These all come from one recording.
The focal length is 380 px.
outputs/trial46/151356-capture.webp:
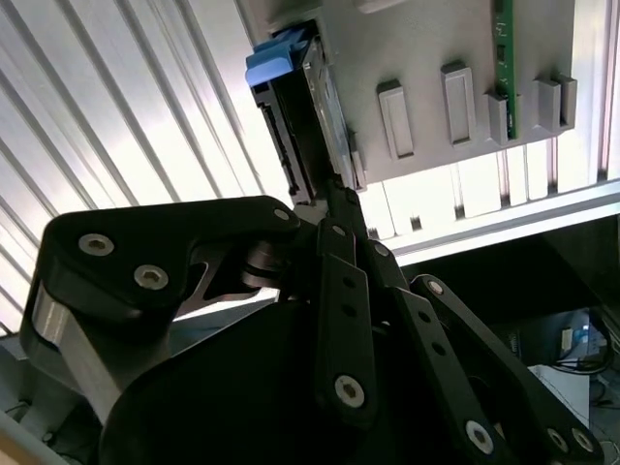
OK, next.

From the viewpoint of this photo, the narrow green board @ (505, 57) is 25 centimetres away.
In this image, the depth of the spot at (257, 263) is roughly 11 centimetres.
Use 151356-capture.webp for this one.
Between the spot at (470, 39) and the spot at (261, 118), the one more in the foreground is the spot at (470, 39).
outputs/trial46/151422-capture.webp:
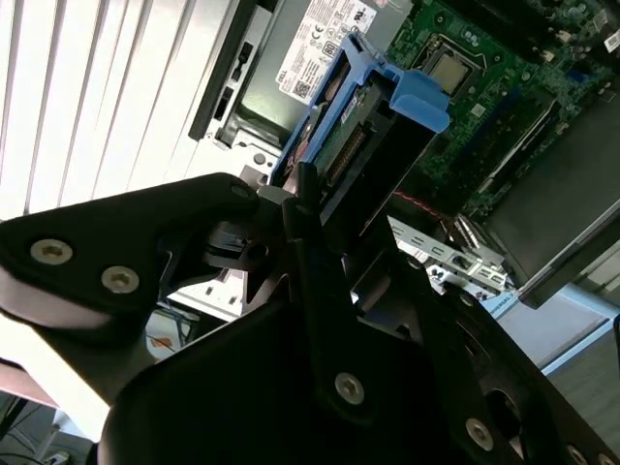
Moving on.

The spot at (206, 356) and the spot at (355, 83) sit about 12 centimetres from each other.
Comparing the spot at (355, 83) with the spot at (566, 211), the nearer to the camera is the spot at (355, 83).
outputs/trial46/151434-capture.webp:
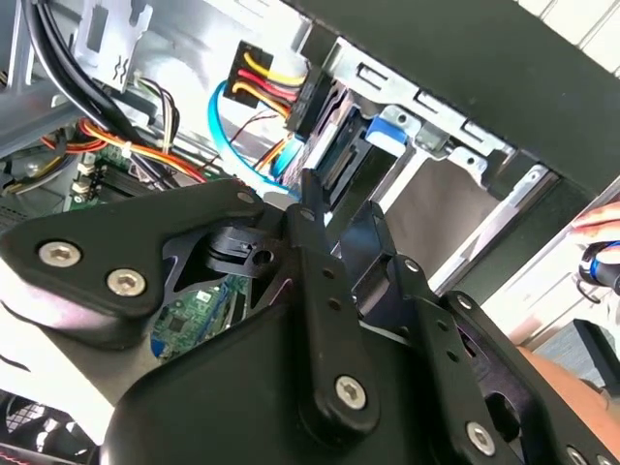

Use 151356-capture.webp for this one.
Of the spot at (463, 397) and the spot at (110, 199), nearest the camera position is the spot at (463, 397).
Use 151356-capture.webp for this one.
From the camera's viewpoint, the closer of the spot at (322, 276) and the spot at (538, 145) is the spot at (322, 276).
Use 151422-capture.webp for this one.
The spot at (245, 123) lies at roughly 29 centimetres from the camera.
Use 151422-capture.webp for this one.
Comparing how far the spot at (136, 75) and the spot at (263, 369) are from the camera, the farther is the spot at (136, 75).
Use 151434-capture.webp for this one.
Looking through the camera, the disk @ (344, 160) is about 17 centimetres away.
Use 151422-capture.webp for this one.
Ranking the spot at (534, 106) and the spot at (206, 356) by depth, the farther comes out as the spot at (534, 106).
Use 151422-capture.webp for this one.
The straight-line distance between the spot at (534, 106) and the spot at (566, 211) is 11 centimetres.
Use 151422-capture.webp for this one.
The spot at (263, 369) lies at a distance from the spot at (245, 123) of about 25 centimetres.
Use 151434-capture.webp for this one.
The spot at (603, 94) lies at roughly 13 centimetres from the camera.
